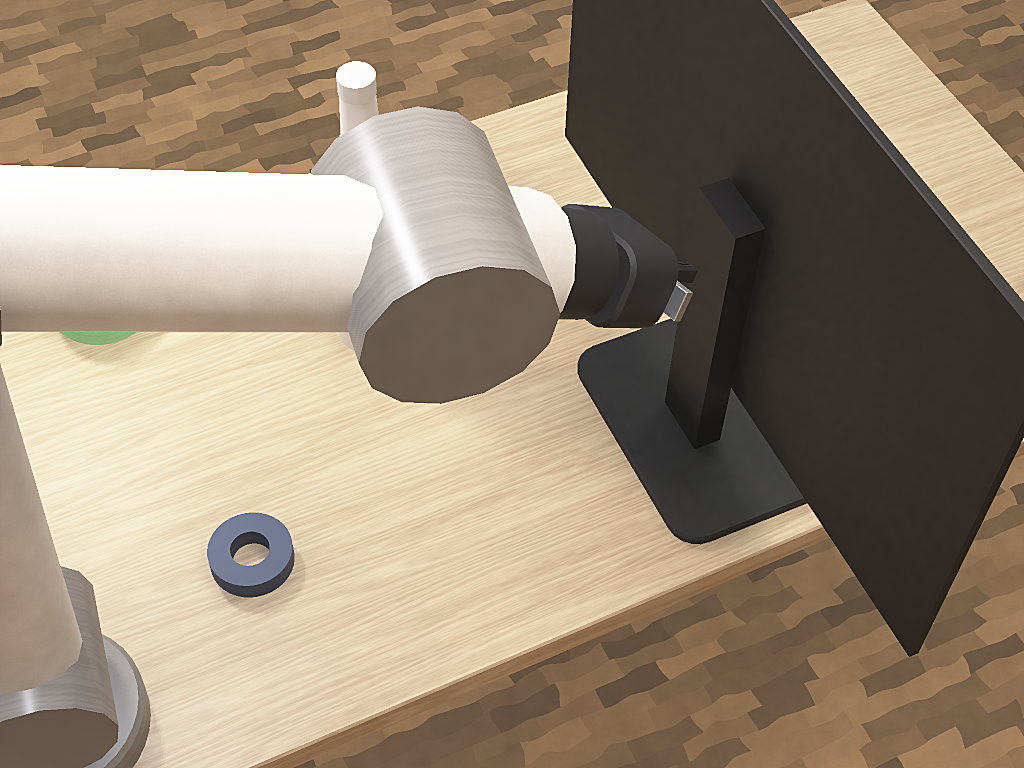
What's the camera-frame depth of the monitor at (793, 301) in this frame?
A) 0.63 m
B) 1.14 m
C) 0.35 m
B
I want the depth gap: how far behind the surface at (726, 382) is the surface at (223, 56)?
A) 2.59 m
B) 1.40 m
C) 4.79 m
B
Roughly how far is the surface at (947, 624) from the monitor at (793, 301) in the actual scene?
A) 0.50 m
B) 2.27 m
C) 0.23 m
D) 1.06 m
D
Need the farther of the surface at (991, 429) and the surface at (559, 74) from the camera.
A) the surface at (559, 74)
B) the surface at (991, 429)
A
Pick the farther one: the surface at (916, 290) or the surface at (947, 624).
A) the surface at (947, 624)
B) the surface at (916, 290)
A
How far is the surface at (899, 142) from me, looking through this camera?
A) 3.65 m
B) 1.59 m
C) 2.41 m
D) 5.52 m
B
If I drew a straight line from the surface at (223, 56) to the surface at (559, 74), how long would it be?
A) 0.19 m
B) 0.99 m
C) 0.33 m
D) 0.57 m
D
